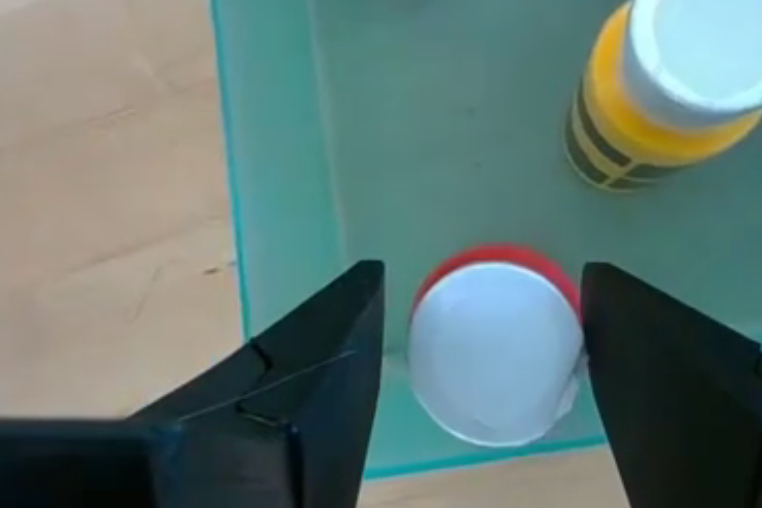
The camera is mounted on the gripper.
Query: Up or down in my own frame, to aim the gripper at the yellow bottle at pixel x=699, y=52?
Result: Shift up.
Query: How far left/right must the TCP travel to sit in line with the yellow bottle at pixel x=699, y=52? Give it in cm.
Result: Something like 3.3 cm to the right.
